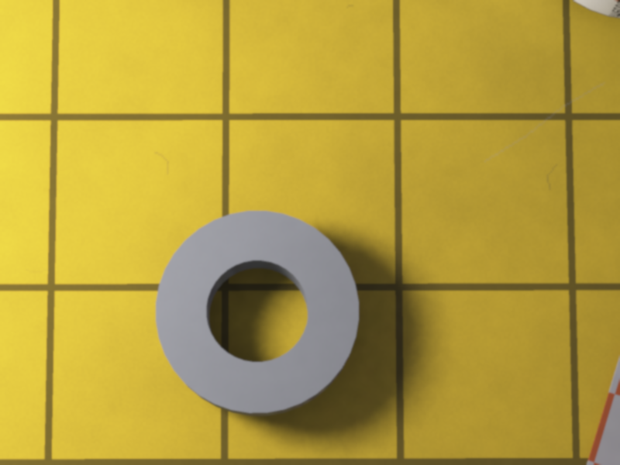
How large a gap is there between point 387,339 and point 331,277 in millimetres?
32

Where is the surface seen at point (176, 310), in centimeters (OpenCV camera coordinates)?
(-4.2, 2.4, 58.4)

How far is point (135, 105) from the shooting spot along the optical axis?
0.613 m

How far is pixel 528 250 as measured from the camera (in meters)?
0.607

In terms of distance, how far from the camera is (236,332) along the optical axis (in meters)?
0.602

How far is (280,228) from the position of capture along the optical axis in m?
0.588

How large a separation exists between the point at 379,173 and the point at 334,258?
0.039 metres

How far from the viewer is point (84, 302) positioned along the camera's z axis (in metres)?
0.603

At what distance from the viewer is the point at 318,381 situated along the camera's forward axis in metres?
0.581

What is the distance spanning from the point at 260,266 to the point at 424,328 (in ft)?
0.186

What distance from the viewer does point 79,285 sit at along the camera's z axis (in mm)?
604

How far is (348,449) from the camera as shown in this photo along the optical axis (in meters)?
0.597

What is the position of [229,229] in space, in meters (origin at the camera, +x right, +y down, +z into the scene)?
(-0.026, -0.001, 0.588)

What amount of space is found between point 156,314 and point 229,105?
0.076 metres

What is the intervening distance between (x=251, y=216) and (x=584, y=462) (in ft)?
0.435

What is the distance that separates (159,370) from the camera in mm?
600

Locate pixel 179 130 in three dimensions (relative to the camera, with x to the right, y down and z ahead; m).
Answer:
(-0.043, -0.033, 0.612)
